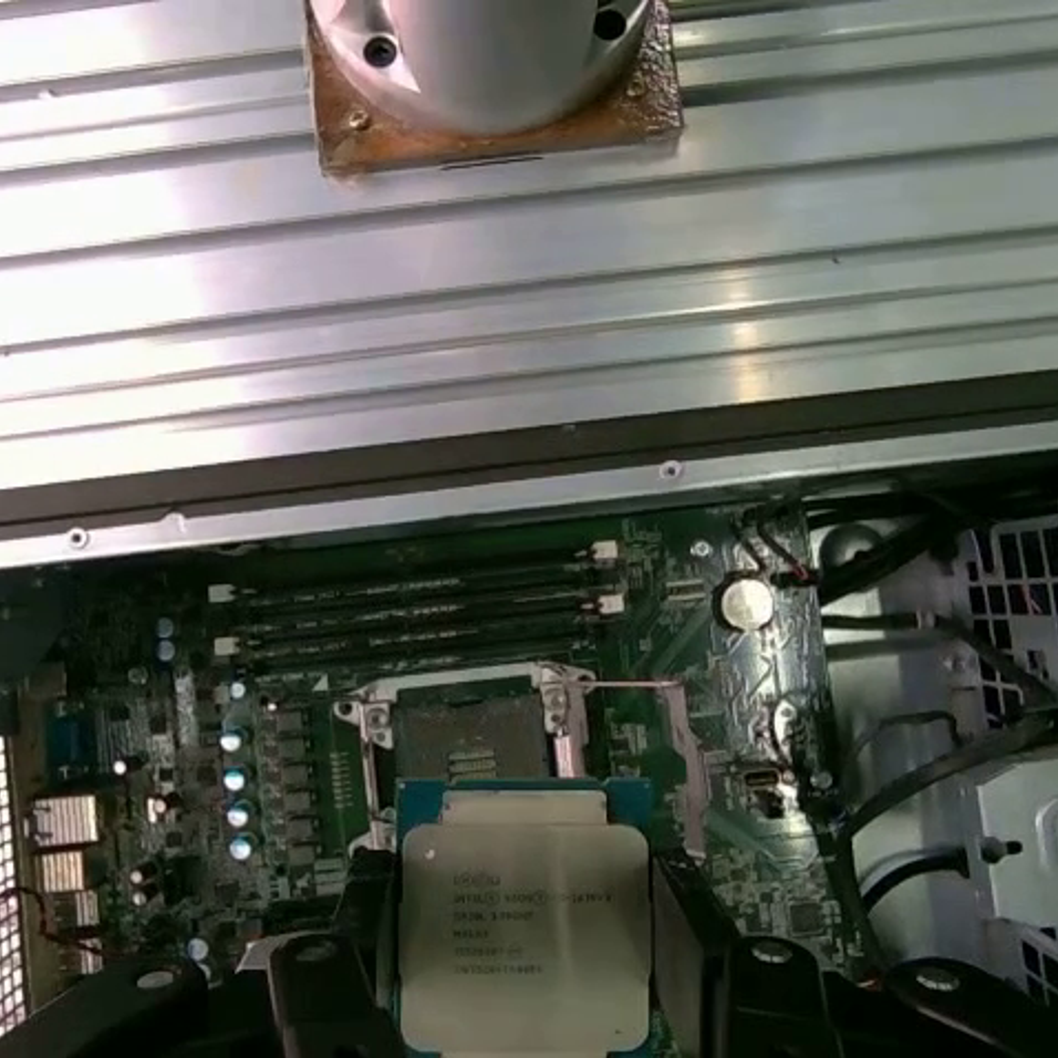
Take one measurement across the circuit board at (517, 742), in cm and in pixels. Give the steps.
Real size: about 30.3 cm
Opposite edges: (45, 753), (829, 736)
Size in pixels = sqrt((829 - 45)^2 + (753 - 736)^2) = 784 px
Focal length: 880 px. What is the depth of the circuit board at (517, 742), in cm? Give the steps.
Depth = focal length * real size / size in pixels = 880 * 30.3 / 784 = 34.0 cm
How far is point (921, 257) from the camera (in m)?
0.38
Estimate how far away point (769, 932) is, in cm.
33.6
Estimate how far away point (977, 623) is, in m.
0.35
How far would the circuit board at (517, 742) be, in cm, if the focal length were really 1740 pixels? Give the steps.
Depth = focal length * real size / size in pixels = 1740 * 30.3 / 784 = 67.2 cm
